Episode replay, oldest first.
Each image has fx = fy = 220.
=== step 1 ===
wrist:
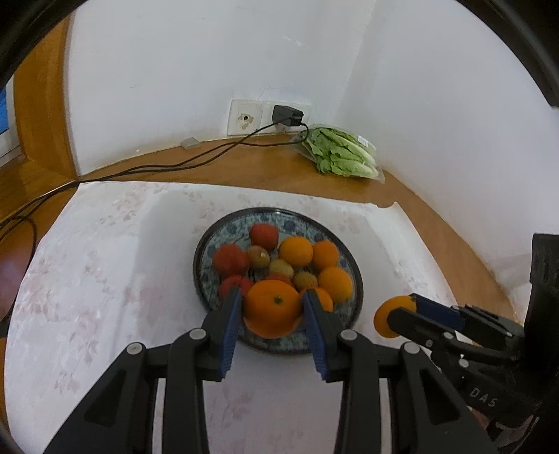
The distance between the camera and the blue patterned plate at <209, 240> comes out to 0.212m.
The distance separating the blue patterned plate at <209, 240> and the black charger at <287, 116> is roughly 0.380m.
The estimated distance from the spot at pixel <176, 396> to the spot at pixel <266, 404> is 0.124m.
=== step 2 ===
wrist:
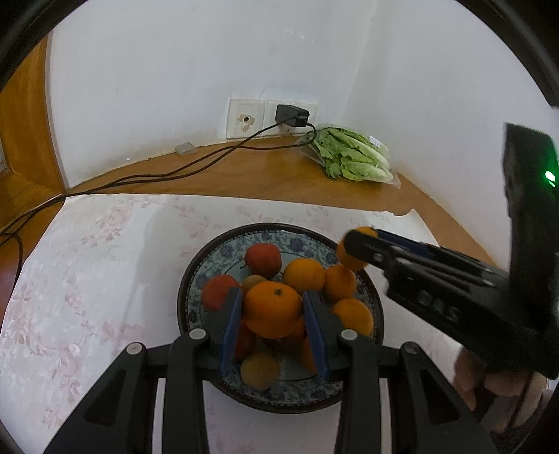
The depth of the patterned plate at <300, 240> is 0.224m.
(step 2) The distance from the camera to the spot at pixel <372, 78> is 0.451m.
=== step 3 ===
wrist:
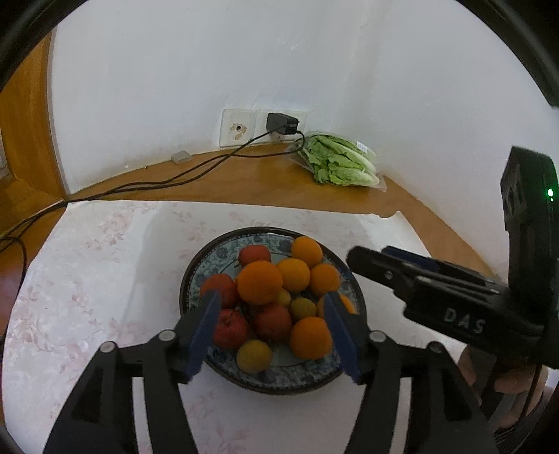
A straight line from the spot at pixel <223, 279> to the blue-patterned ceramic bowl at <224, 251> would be 0.056m long.
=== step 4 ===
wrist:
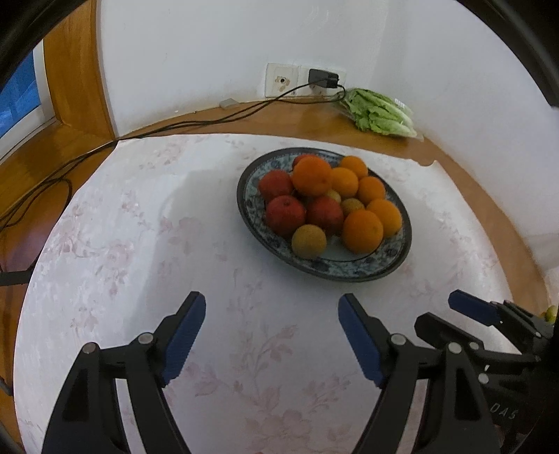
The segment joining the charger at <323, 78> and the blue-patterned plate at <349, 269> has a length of 0.443m.
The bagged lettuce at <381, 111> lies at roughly 0.361m from the camera.
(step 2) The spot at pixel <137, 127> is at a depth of 0.273m.
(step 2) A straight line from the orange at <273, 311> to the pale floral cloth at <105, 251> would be 0.188m long.
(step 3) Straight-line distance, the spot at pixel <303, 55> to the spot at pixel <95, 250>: 0.582m.
